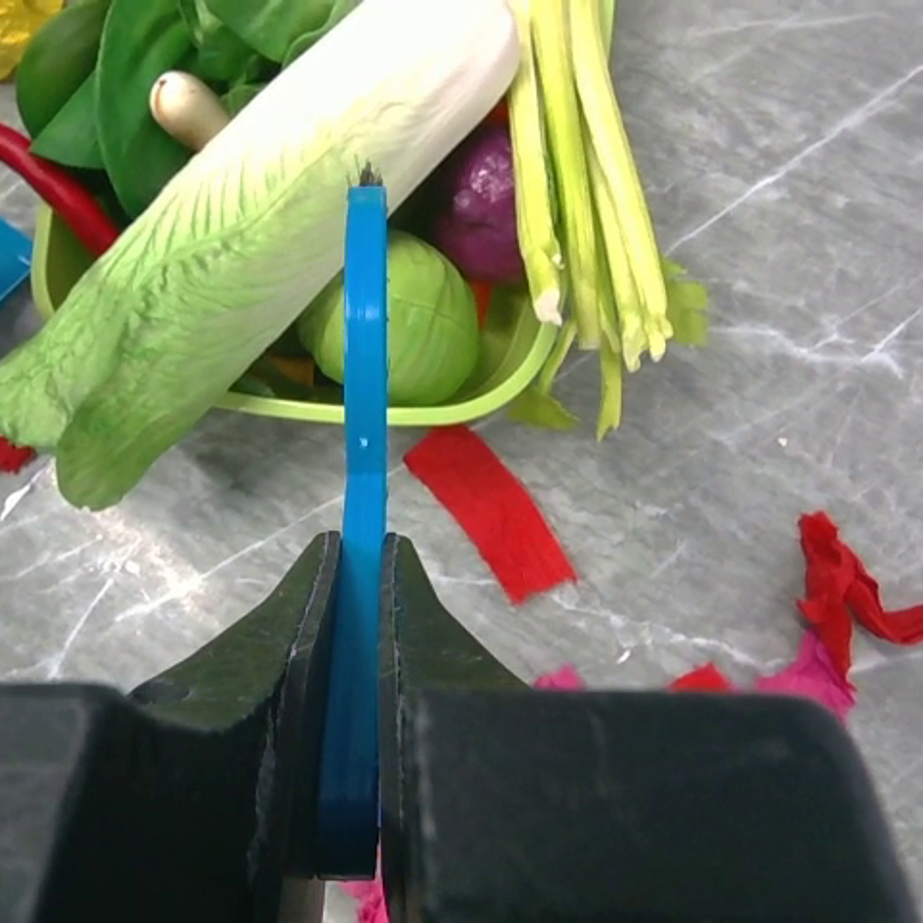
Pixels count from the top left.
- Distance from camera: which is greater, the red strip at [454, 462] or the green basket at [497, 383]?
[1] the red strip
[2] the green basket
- [1]
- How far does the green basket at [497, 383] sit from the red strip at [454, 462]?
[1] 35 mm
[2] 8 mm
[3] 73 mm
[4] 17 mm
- [3]
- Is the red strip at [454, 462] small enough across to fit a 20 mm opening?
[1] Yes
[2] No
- [2]
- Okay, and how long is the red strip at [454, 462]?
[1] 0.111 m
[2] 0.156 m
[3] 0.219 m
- [1]
